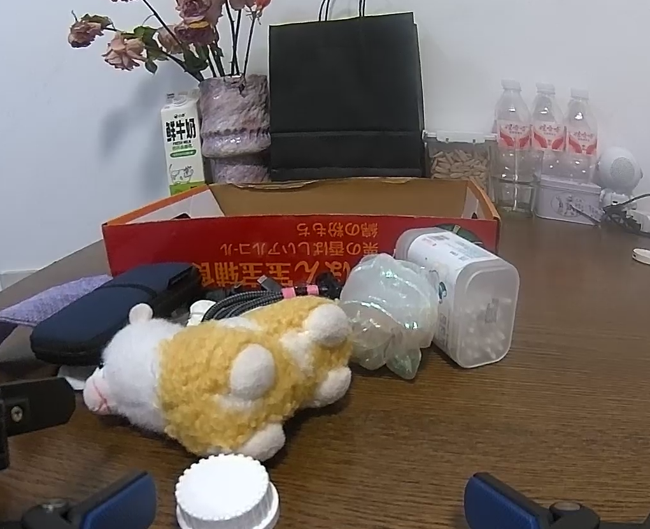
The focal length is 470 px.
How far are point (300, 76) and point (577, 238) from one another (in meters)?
0.511

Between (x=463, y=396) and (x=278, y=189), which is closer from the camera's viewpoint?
(x=463, y=396)

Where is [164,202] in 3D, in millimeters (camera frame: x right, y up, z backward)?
(-176, 73, -505)

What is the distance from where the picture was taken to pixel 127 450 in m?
0.211

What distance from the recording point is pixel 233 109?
2.653 feet

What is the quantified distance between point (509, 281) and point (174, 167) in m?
0.774

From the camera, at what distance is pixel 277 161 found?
0.828m

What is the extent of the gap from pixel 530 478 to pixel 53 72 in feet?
4.278

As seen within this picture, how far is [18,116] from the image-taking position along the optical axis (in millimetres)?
1085

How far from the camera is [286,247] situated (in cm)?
36.5

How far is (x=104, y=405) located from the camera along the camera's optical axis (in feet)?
0.719

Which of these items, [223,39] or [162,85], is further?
[162,85]

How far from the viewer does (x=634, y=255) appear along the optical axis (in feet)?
1.645

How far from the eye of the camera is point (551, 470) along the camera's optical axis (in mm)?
182

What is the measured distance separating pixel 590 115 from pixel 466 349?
69.1 cm

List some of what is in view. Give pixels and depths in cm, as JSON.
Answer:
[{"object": "crumpled plastic bag", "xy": [388, 311], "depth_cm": 24.3}, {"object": "white screw cap", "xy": [228, 502], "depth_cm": 15.2}]

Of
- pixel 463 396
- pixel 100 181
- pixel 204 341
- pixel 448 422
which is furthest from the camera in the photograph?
pixel 100 181

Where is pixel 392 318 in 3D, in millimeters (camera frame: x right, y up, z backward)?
(35, -27, -241)
